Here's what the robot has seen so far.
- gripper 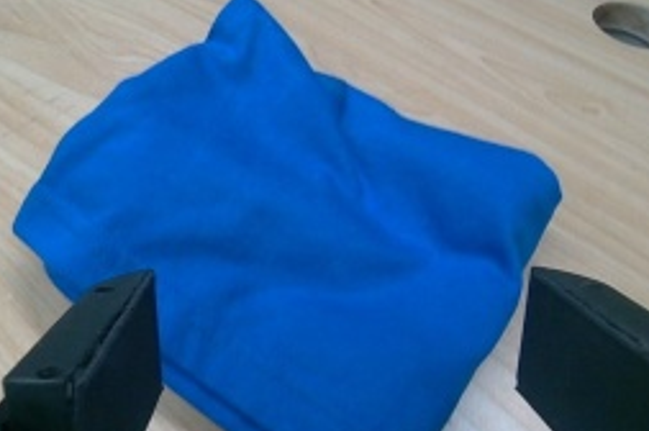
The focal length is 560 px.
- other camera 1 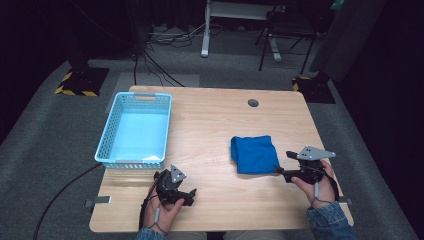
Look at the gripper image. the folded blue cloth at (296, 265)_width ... 16 cm
